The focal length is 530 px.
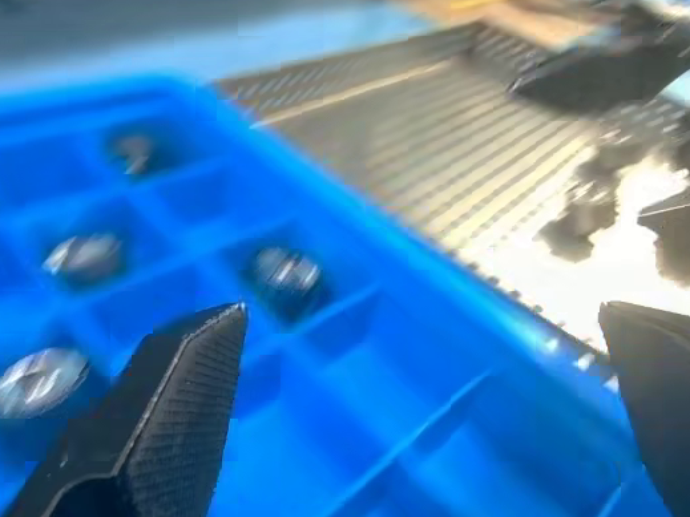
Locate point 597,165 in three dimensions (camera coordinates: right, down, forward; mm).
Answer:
(215, -79, 436)

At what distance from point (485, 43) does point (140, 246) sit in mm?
511

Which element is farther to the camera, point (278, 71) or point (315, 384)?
point (278, 71)

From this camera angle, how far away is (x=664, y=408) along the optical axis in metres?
0.08

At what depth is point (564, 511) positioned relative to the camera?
0.597 ft

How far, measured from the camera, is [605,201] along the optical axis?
1.133 feet

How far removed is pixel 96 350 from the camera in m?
0.19

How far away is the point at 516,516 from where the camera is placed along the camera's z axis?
178mm

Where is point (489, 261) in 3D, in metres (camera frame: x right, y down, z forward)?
(0.088, 0.002, 0.314)

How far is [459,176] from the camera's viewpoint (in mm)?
391

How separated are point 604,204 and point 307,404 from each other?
0.833ft

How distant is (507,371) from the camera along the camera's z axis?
19.6 cm

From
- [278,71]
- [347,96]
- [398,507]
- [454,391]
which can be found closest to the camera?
[398,507]

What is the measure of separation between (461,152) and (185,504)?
388 millimetres

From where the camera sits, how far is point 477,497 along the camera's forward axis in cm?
18.2

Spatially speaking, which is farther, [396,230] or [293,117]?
[293,117]

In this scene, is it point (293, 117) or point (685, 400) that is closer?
point (685, 400)

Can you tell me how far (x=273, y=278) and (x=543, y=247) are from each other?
0.19 metres

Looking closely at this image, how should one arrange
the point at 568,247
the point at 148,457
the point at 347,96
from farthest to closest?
the point at 347,96, the point at 568,247, the point at 148,457

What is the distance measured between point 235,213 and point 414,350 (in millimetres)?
125

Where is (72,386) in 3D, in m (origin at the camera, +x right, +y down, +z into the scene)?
(-0.093, 0.044, 0.180)

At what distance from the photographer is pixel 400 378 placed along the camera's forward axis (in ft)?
0.73
